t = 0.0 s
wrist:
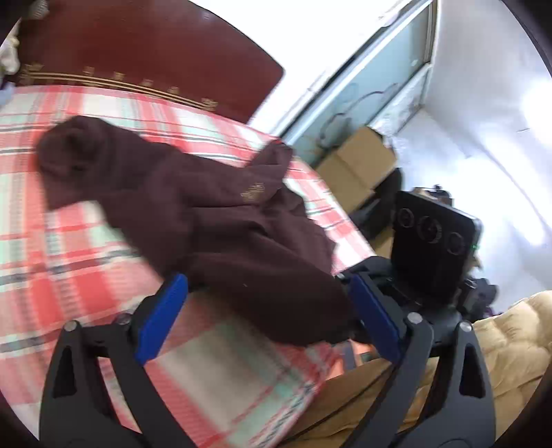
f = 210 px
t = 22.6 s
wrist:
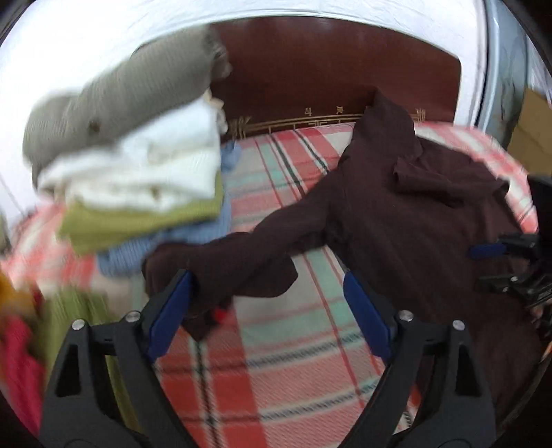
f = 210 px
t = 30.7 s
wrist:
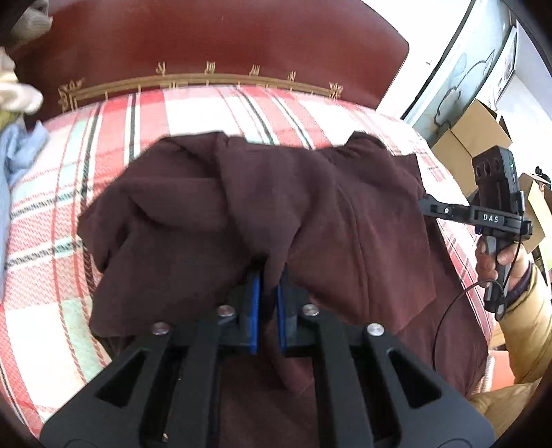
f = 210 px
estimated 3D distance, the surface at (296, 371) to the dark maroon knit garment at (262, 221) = 9.3 cm
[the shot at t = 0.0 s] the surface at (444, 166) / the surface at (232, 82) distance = 245.6 cm
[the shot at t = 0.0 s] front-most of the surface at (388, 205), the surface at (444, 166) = the surface at (388, 205)
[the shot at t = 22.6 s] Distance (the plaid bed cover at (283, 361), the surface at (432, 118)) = 65.9 cm
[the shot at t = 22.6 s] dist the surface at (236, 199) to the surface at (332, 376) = 22.3 cm
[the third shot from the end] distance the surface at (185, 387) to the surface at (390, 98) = 173.0 cm
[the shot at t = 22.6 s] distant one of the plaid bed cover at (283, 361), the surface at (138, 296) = the surface at (138, 296)
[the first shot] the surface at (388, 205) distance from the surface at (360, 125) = 66.9 cm
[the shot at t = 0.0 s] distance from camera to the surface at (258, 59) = 44.0 cm
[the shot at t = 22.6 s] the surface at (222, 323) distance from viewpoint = 16.2 cm
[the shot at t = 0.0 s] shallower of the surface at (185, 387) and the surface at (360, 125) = the surface at (185, 387)
